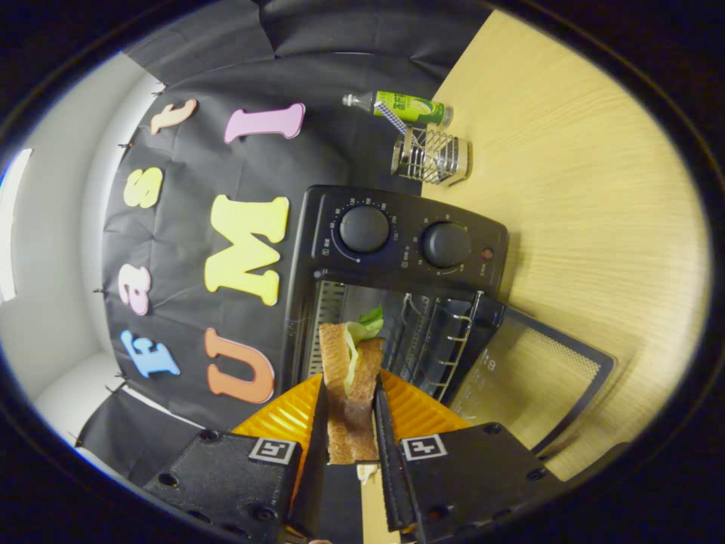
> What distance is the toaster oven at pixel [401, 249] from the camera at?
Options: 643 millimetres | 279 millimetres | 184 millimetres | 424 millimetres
184 millimetres
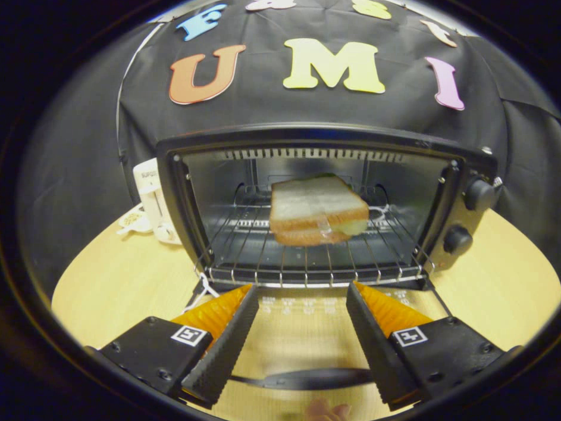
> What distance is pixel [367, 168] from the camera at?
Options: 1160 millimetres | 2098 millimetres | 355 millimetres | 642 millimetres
355 millimetres
